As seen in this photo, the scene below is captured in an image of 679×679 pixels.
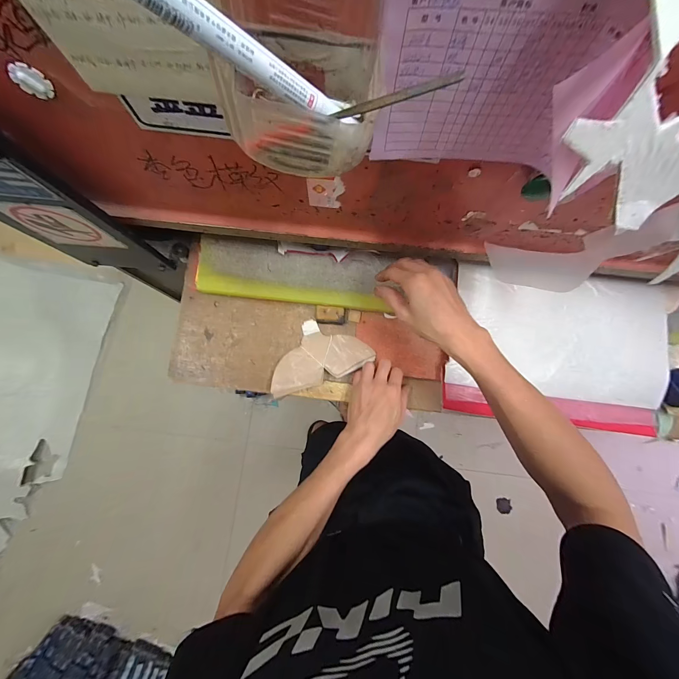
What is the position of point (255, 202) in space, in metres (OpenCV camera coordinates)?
(-0.110, -0.180, 0.389)

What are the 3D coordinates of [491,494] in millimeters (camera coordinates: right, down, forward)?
(733, 747, 1423)

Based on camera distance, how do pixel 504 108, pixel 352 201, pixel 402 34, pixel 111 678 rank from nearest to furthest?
pixel 402 34
pixel 504 108
pixel 352 201
pixel 111 678

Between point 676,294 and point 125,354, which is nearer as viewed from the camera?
point 676,294

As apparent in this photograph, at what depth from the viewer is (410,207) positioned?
377 mm

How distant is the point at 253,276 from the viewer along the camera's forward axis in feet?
1.67

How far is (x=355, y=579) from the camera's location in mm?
306

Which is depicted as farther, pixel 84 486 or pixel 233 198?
pixel 84 486

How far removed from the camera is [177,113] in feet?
0.89

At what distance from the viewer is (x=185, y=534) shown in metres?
1.37

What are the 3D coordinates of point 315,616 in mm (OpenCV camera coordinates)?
(-21, 246, 263)

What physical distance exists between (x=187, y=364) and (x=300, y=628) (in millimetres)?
415

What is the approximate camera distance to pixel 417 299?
355mm

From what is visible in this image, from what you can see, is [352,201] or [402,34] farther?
[352,201]

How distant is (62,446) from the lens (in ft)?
4.33

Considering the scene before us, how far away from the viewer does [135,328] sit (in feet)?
4.86

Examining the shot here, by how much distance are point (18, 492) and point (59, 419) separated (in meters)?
0.32

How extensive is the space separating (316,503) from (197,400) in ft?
4.17

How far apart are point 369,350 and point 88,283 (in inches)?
57.14

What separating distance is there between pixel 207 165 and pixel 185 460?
151.0 cm

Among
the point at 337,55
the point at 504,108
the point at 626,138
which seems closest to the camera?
the point at 626,138

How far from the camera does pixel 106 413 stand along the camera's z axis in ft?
4.67

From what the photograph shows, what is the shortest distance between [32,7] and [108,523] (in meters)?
1.79
